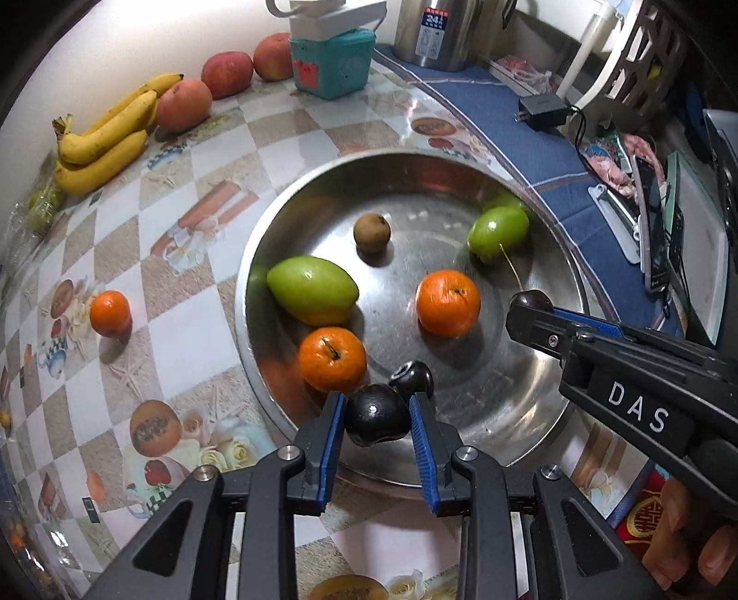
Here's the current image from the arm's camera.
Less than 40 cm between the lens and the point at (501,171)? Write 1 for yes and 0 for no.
1
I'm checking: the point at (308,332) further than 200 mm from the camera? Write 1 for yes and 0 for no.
0
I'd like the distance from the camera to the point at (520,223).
17.6 cm
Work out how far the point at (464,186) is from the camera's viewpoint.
20.1 cm
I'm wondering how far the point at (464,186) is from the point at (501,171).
8.0 cm
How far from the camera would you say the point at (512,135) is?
26.6 cm
